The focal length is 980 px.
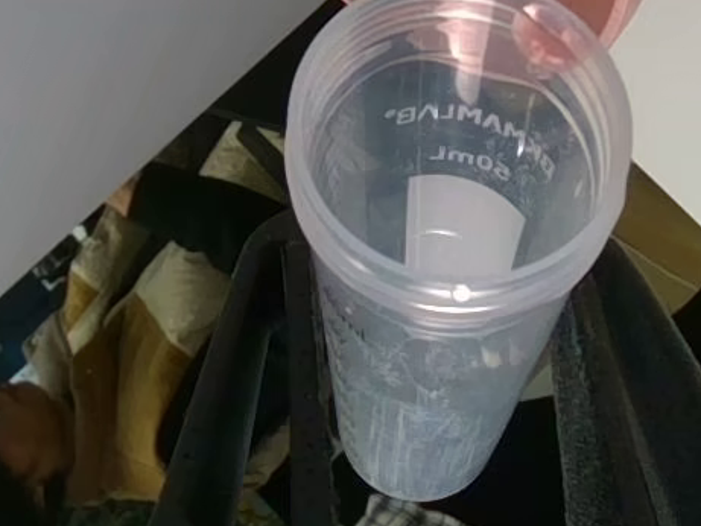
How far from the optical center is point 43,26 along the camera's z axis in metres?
0.457

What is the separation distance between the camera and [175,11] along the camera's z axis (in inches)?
22.21

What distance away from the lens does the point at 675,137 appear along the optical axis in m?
0.347

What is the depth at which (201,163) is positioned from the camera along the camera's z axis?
3.703 ft
